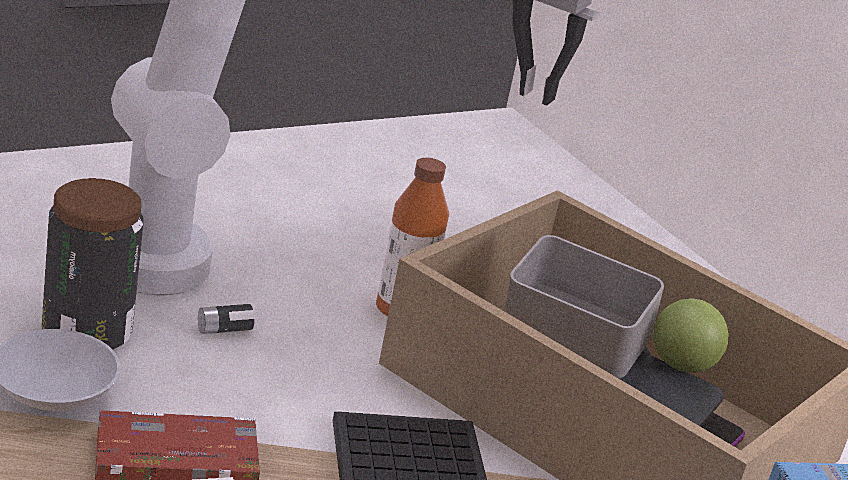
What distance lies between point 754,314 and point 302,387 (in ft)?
1.47

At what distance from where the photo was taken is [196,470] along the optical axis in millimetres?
1234

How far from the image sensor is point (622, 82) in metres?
1.86

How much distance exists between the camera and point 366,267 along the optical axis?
5.301 feet

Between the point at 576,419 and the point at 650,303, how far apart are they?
14.8 cm

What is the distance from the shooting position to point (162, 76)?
1410mm

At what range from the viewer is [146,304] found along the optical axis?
1476 millimetres

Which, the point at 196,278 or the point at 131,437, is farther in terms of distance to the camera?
the point at 196,278

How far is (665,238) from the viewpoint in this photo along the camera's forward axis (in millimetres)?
1804

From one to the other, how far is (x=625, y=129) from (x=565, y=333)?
0.53 metres

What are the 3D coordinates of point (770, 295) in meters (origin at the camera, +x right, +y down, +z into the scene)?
(0.392, 0.063, 1.688)

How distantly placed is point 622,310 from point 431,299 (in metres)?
0.20

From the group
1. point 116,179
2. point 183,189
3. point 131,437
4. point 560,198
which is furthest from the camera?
point 116,179

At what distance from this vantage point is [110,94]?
3.29m

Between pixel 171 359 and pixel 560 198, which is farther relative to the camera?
pixel 560 198

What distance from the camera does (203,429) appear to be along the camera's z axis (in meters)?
1.28

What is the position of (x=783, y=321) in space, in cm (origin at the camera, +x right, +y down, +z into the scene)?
(34.7, 7.9, 144.1)
